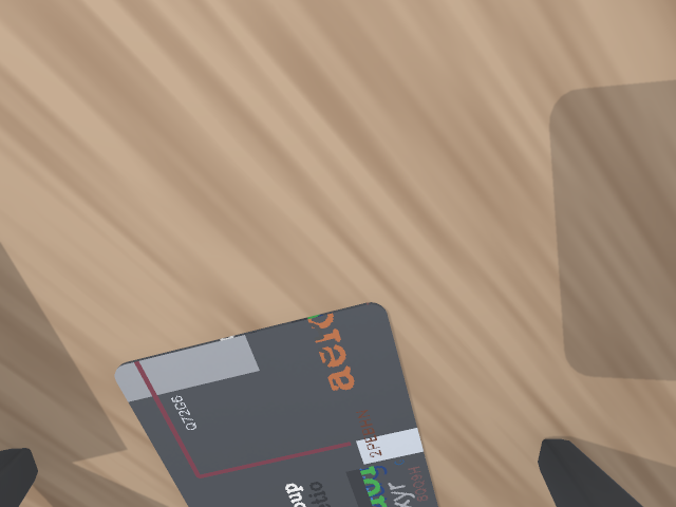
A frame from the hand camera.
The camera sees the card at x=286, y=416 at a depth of 3.5 in.
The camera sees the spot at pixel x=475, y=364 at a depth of 3.4 in.
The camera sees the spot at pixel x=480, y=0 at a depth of 2.5 in.
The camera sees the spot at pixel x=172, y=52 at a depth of 2.6 in.
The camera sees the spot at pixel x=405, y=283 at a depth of 3.1 in.
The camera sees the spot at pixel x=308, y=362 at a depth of 3.3 in.
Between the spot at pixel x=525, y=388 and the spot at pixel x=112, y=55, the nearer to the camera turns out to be the spot at pixel x=112, y=55.
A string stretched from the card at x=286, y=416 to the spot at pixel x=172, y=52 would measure 2.7 in.
